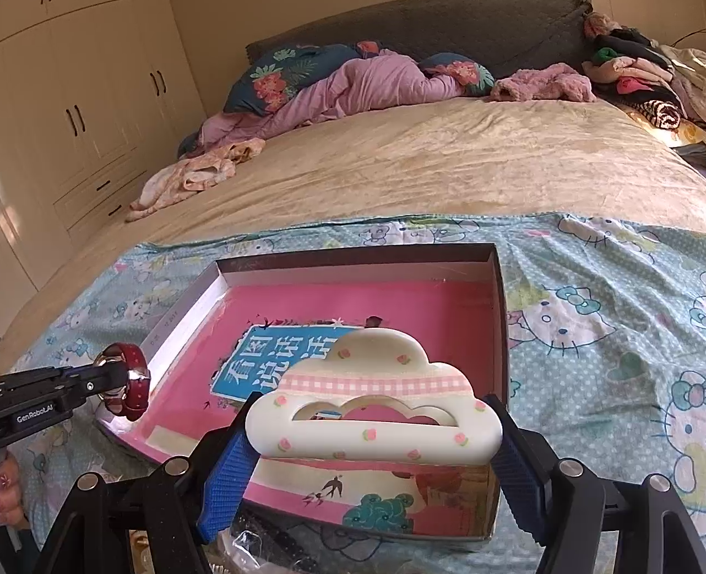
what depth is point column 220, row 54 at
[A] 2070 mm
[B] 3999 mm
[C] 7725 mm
A
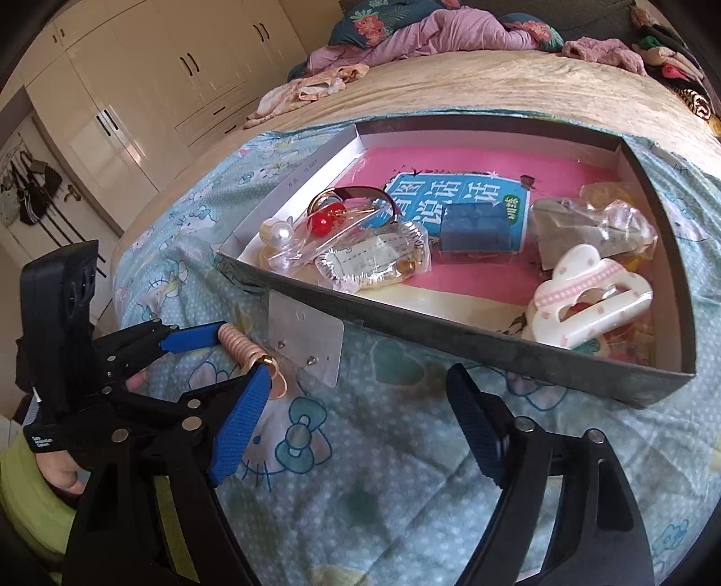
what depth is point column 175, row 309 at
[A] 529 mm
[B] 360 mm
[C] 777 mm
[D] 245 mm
D
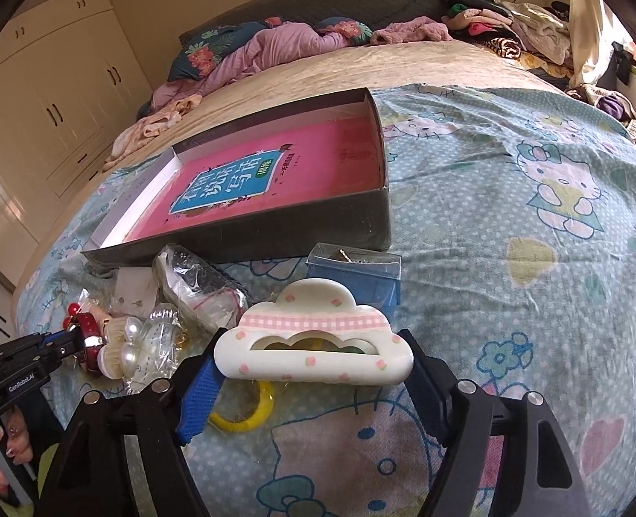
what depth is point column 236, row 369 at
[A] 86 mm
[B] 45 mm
A
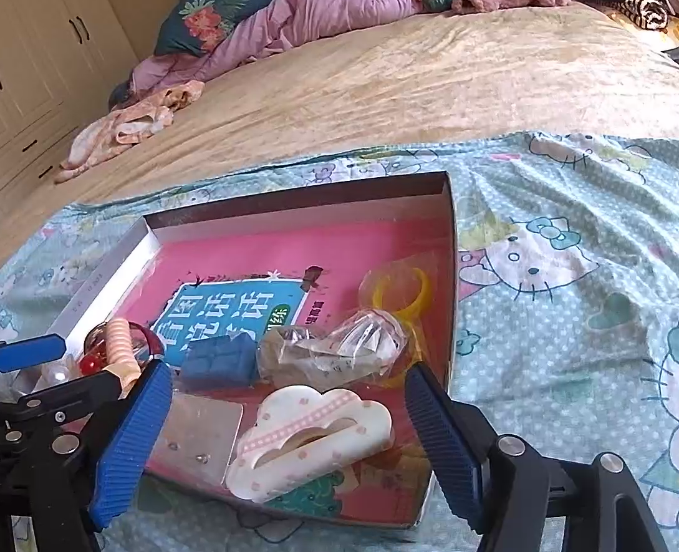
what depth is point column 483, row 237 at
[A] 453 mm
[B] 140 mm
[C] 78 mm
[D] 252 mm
D
